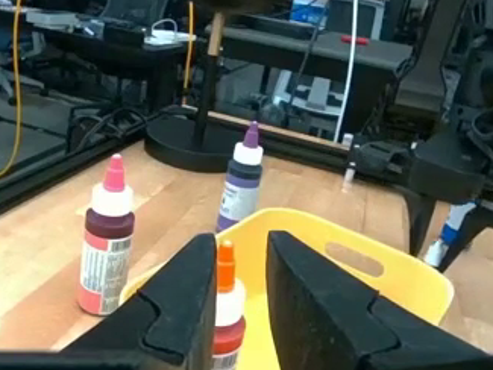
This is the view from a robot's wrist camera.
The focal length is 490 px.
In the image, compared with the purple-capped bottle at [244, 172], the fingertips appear lower.
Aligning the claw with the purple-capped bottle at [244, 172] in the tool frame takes 1.3in right and 4.4in down.
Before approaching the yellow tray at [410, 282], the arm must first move 5.5in right and 5.5in down.
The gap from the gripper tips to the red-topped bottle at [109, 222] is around 9.4in.
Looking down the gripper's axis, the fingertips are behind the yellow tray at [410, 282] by 8.1in.
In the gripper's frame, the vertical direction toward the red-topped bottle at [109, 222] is down.
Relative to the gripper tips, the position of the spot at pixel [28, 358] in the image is lower.
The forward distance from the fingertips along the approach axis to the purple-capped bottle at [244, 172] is 13.9in.
